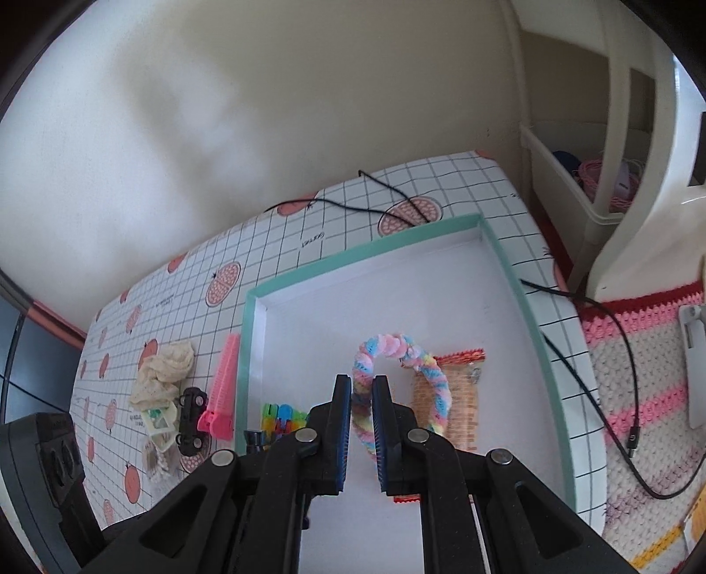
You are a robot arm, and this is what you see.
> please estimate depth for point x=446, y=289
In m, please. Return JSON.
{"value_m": 0.206}
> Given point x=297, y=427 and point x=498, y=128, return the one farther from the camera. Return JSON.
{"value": "point x=498, y=128"}
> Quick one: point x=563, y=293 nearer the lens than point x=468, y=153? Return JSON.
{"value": true}
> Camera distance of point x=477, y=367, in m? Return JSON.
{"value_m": 0.158}
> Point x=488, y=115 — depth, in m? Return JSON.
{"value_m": 0.280}
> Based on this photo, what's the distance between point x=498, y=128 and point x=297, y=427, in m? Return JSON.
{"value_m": 0.448}
